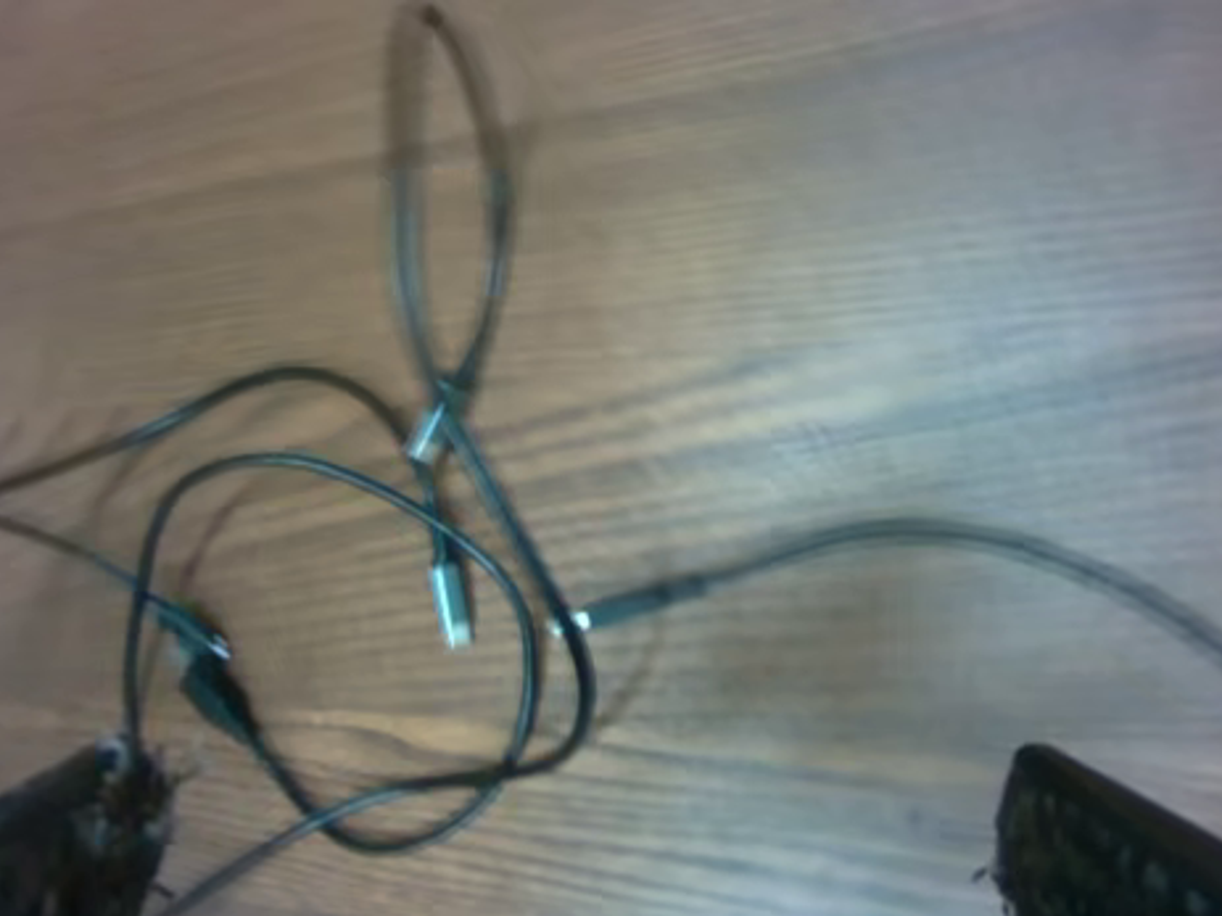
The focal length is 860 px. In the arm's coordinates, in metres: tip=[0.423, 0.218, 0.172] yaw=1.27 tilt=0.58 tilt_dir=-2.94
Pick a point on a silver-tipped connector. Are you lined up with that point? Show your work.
Silver-tipped connector: pixel (447, 579)
Where the gripper would land: (770, 623)
Error right in the image: about -0.111 m
Error up in the image: about 0.012 m
Image right, in the arm's axes = (cos(yaw), sin(yaw)) = (cos(1.27), sin(1.27)) = (0.296, 0.955)
Image up, in the arm's axes = (-sin(yaw), cos(yaw)) = (-0.955, 0.296)
Move = error right * image right + error up * image up = -0.111 * (0.296, 0.955) + 0.012 * (-0.955, 0.296) = (-0.044, -0.102) m
Target = tip + move = (0.423, 0.218) + (-0.044, -0.102) = (0.379, 0.116) m
Length of the move = sqrt((-0.044)^2 + (-0.102)^2) = 0.111 m
Lined up (within 0.02 m)? 0.111 >= 0.02, so no
